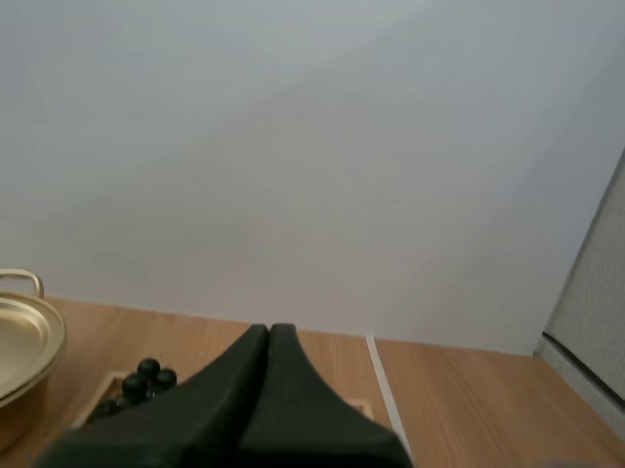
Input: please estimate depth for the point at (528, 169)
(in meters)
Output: 0.473 m
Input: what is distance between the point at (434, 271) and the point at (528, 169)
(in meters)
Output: 0.176 m
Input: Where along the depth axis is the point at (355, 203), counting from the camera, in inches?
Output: 18.7 in
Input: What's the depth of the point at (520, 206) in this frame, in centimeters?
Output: 49.1 cm
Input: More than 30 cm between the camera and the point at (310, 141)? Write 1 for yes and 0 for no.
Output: 1
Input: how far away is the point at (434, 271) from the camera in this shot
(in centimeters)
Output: 51.6 cm
